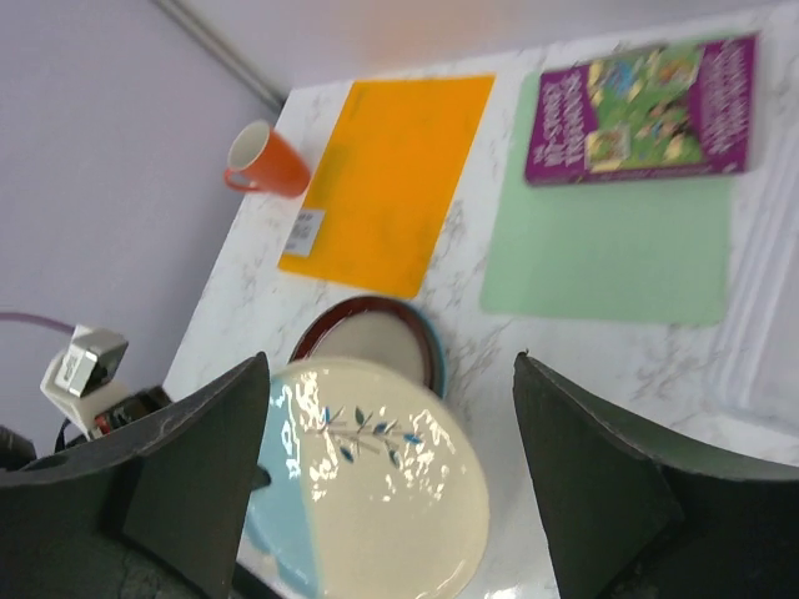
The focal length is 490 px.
If one sentence says the purple book is not left of centre and another says the purple book is not right of centre, which sentence is wrong, the first or the second?

the second

A stop to keep the purple book from being dragged toward the gripper should go on which side of the purple book, right or left, in the camera's view?

left

